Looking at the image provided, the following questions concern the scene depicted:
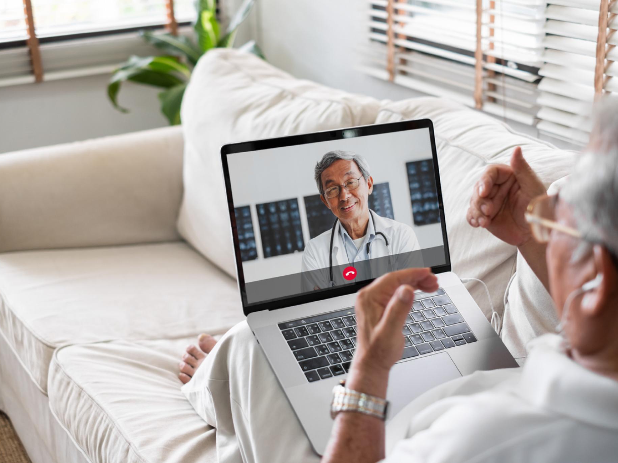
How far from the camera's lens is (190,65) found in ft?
8.89

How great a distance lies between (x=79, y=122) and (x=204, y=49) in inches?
25.4

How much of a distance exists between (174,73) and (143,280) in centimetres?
129

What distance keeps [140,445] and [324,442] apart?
41 cm

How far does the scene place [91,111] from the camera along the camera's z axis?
108 inches

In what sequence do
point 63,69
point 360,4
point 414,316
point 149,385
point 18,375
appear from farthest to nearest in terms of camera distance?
1. point 63,69
2. point 360,4
3. point 18,375
4. point 149,385
5. point 414,316

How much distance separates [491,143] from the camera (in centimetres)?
125

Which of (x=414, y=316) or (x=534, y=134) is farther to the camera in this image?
(x=534, y=134)

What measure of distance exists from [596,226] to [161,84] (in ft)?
7.51

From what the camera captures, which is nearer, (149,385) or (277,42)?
(149,385)

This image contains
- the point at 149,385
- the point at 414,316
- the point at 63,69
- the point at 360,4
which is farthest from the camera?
the point at 63,69

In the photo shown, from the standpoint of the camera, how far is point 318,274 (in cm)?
103

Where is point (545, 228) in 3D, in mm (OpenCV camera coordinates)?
(243, -3, 662)

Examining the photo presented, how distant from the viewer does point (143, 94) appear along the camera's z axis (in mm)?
2831

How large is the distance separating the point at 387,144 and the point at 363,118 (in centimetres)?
47

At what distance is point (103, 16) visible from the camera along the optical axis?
272 cm

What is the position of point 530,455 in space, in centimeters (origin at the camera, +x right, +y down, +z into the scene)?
(20, 21, 59)

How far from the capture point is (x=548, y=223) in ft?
2.09

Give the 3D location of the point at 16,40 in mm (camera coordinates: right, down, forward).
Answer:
(-1157, -757, 2551)

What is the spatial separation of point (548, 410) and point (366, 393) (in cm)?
21

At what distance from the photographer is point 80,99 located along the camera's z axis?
8.92 ft

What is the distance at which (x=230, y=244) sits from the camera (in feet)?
5.56

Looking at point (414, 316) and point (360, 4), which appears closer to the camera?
point (414, 316)
